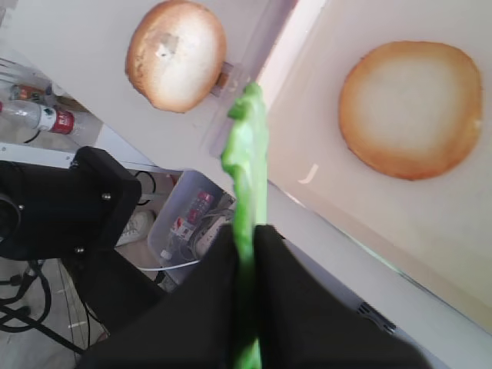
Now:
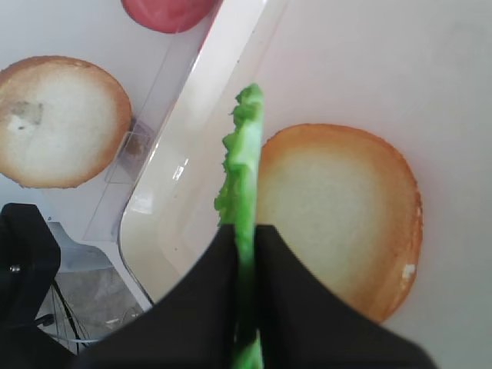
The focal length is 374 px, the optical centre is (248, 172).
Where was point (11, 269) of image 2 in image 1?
[104, 196]
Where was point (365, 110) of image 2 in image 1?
[435, 32]
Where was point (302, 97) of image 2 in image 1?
[383, 28]
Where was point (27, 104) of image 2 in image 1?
[169, 35]
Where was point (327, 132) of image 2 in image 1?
[413, 45]
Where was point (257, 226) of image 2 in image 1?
on the gripper
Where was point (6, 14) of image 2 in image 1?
out of view
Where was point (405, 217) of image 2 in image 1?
[475, 90]
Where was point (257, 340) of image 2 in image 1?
moved
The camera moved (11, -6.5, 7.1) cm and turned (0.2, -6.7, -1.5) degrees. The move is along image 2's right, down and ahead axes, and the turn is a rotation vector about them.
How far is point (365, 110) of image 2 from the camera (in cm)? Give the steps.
In image 1: (435, 32)
Lens distortion: small
Corrected for the turn = (435, 32) rotated by (-0.2, 6.7, 1.5) degrees = (497, 30)
Shift in x = 497 - 365 = 132 px
Pixels from centre = 497 - 248 = 249 px
Depth = (focal length × move right - pixels from centre × move ahead) / shift = (374 × 11 - 249 × 7.1) / 132 = (4114 - 1767.9) / 132 = 2346.1 / 132 = 17.8 cm
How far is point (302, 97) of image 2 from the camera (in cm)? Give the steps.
In image 1: (383, 28)
Lens distortion: small
Corrected for the turn = (383, 28) rotated by (-0.2, 6.7, 1.5) degrees = (439, 26)
Shift in x = 439 - 302 = 137 px
Pixels from centre = 439 - 248 = 191 px
Depth = (focal length × move right - pixels from centre × move ahead) / shift = (374 × 11 - 191 × 7.1) / 137 = (4114 - 1356.1) / 137 = 2757.9 / 137 = 20.1 cm
